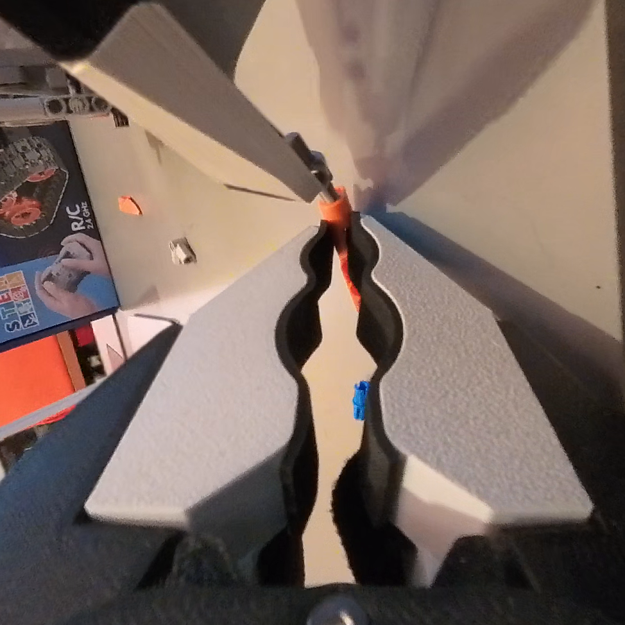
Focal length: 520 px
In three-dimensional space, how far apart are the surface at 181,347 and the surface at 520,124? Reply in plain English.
In the real scene, the surface at 181,347 and the surface at 520,124 are separated by 77 millimetres, point to point.
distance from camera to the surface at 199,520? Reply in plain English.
The surface at 199,520 lies at roughly 66 millimetres from the camera.
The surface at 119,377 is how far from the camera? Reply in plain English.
From the lens, the surface at 119,377 is about 86 millimetres away.
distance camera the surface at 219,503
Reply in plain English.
The distance between the lens and the surface at 219,503 is 68 millimetres.
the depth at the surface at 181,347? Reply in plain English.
The picture puts the surface at 181,347 at a depth of 91 millimetres.
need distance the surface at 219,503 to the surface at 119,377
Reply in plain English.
Between the surface at 219,503 and the surface at 119,377, the distance is 30 millimetres.
